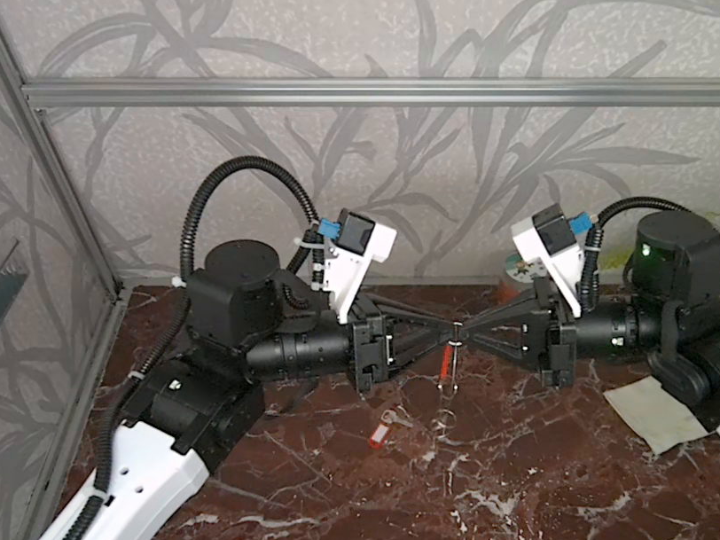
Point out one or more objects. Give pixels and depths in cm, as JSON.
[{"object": "key with red tag", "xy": [388, 418], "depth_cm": 105.0}]
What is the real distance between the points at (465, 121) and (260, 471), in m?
0.632
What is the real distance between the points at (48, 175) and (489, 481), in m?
0.853
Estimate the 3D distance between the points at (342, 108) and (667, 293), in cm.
65.6
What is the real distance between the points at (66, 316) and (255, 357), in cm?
73.6
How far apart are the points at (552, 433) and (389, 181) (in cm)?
50.3
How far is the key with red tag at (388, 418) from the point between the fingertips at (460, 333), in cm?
46.3
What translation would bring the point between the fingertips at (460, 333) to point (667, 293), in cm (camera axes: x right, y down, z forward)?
16.3, -3.3, -7.5
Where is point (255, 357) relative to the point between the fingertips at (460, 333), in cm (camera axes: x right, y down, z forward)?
-18.1, 2.1, -5.4
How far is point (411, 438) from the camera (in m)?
1.026
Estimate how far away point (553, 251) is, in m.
0.551
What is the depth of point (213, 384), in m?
0.501
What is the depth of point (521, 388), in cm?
109.1
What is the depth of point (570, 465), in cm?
99.8
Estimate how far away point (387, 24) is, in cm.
92.0
